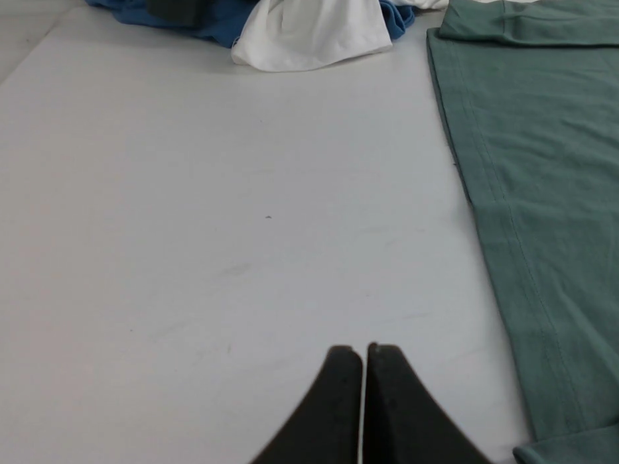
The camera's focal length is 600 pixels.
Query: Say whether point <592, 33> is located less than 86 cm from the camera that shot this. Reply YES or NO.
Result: YES
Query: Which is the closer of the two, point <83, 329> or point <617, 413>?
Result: point <617, 413>
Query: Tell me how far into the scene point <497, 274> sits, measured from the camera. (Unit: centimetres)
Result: 30.9
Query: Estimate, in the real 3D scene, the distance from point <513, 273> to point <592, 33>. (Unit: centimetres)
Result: 34.3
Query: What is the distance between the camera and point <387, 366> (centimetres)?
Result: 10.3
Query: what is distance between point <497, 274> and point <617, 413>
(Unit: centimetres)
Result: 9.2
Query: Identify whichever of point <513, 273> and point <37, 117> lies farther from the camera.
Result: point <37, 117>
